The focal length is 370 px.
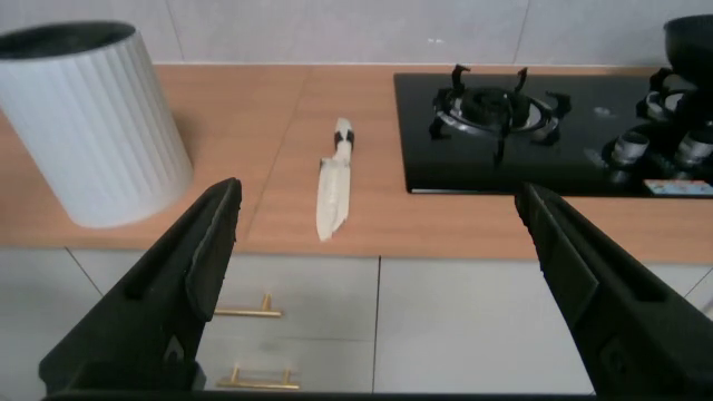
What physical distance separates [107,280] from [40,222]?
10.8 cm

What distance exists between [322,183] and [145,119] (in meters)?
0.23

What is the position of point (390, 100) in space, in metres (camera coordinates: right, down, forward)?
(0.070, -0.194, 0.713)

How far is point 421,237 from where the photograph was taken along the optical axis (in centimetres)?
45.3

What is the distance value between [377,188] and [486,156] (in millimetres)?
189

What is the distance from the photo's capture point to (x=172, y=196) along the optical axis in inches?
19.02

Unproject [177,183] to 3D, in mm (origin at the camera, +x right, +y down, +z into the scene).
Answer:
(-240, -22, 491)

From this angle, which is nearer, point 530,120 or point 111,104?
point 111,104

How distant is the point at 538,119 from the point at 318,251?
1.602 feet

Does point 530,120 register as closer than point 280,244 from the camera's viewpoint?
No

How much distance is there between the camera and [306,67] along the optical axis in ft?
2.71

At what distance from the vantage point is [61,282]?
502 mm

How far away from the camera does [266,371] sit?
74.3cm

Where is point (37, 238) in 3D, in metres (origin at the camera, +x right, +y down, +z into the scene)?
(-0.376, 0.047, 0.426)

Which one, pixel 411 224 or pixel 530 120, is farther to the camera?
pixel 530 120

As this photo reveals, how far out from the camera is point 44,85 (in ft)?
1.08

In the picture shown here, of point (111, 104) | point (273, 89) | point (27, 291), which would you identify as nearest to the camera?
point (111, 104)

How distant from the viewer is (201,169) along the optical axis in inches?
21.63

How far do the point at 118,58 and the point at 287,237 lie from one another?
0.877 ft

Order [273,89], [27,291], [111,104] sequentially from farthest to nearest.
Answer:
[273,89] → [27,291] → [111,104]

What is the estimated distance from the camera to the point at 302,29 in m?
0.80

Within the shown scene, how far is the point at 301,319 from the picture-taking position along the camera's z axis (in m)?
0.57

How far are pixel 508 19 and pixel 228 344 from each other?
85.3 centimetres
